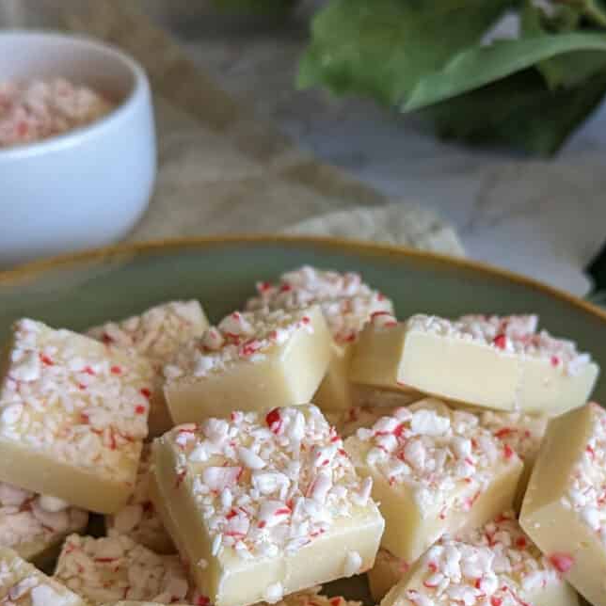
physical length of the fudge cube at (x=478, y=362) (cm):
4.2
